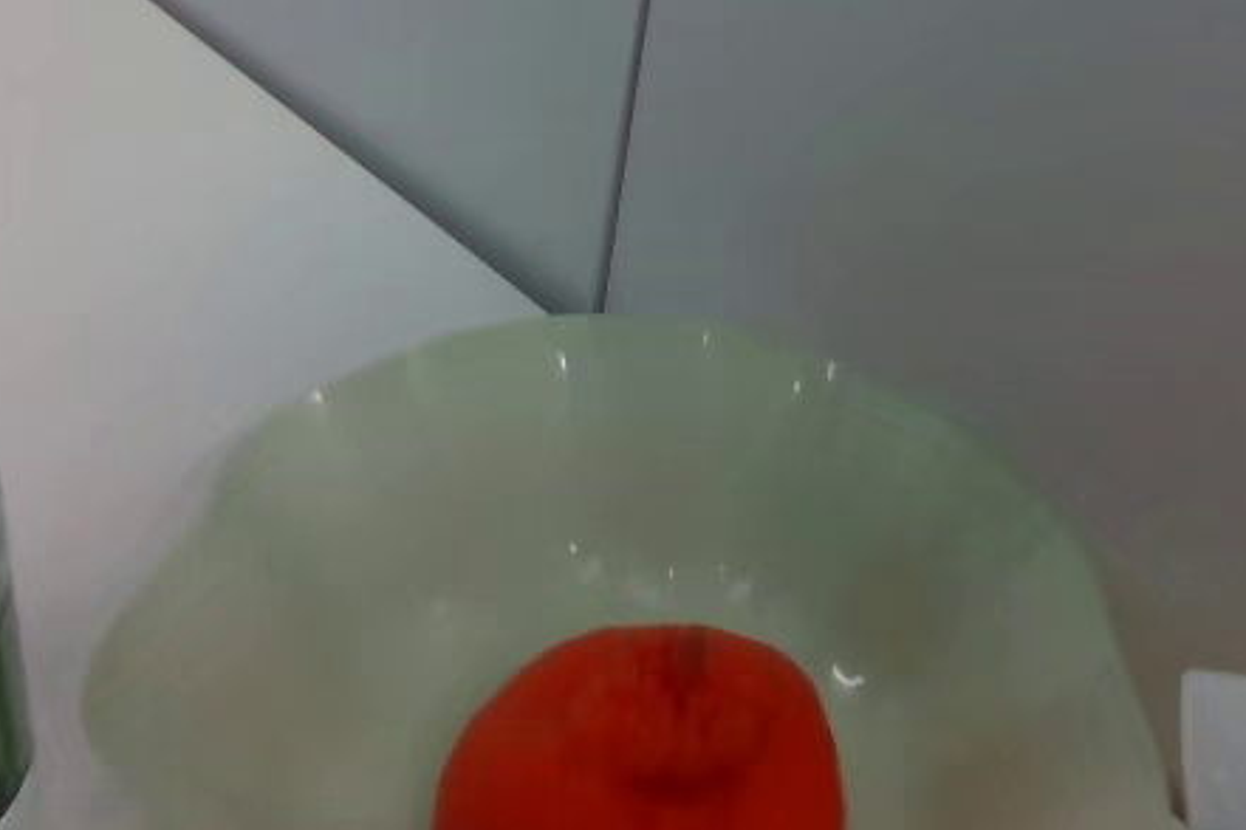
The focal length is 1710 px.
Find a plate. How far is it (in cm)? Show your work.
Position in the image: (281, 520)
Edges: (145, 585), (1097, 585)
Size in pixels = 1097 − 145 = 952 px
Real size ≈ 20.8 cm
Distance = focal length × real size ÷ size in pixels = 1710 × 20.8 ÷ 952 = 37.4 cm
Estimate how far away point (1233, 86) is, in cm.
34.8
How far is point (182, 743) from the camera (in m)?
0.34
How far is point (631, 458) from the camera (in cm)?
44.1
